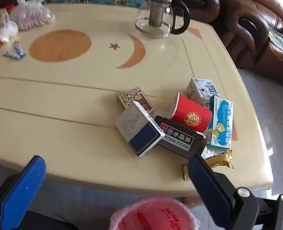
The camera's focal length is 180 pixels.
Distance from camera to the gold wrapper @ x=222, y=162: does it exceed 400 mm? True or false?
false
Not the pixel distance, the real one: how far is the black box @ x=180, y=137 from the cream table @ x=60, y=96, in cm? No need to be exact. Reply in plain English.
The real-world distance between the black box @ x=180, y=137 and the cream table @ x=60, y=96 is approximately 28 cm.
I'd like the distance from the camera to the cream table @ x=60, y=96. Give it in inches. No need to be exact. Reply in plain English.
The distance between the lens and the cream table @ x=60, y=96 is 15 in.
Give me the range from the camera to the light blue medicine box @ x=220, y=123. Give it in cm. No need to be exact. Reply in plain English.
In this image, the depth of the light blue medicine box @ x=220, y=123 is roughly 36 cm.
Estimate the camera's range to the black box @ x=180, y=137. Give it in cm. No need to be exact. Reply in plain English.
Along the camera's viewing axis, the black box @ x=180, y=137 is 32 cm out.
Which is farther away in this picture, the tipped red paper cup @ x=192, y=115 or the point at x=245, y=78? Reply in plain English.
Between the tipped red paper cup @ x=192, y=115 and the point at x=245, y=78, the one lying at greater depth is the point at x=245, y=78.
